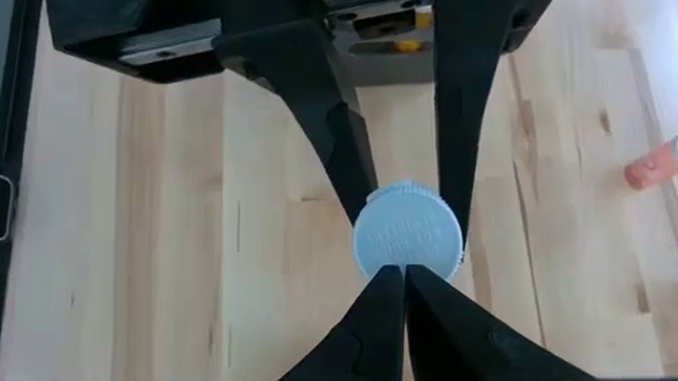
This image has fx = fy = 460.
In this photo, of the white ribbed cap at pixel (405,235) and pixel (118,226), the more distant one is pixel (118,226).
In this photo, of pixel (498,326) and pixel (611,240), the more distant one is pixel (611,240).
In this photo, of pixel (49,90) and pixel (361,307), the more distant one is pixel (49,90).
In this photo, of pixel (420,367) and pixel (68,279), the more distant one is pixel (68,279).
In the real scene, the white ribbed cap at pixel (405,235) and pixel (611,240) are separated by 30 cm, point to point.
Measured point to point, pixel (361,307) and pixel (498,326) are 2 cm apart.
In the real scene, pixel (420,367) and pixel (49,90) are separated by 37 cm, point to point.
